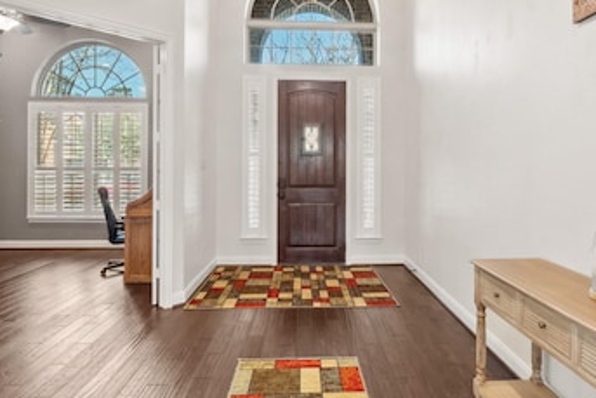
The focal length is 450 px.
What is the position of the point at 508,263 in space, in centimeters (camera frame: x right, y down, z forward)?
(108, 32, 231)

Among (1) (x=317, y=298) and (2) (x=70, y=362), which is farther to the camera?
(1) (x=317, y=298)

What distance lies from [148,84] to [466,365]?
585cm

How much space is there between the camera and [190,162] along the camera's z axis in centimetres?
438

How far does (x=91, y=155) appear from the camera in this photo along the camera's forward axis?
6.88 meters

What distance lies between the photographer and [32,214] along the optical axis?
6828 millimetres

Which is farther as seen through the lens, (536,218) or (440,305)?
(440,305)

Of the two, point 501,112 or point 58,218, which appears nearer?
point 501,112

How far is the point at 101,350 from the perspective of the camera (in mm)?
3243

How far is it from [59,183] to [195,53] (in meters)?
3.62

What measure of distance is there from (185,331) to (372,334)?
141 centimetres

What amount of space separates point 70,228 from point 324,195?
3869mm

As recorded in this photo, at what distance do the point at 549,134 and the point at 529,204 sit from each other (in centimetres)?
43

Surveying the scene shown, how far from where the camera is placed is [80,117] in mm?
6816

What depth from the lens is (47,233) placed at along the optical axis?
22.5ft

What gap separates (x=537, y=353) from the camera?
236cm

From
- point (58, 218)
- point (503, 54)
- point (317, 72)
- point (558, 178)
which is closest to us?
point (558, 178)

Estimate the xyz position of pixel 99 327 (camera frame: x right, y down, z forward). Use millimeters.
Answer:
(-1514, 969, 3671)

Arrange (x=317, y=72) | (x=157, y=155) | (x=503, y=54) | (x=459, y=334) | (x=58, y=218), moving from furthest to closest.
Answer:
1. (x=58, y=218)
2. (x=317, y=72)
3. (x=157, y=155)
4. (x=459, y=334)
5. (x=503, y=54)

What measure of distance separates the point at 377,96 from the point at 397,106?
28 cm

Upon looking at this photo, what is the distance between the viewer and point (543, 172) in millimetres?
2339

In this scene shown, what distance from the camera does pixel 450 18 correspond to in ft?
12.3

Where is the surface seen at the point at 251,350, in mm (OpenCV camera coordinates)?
(-307, 1010, 3206)
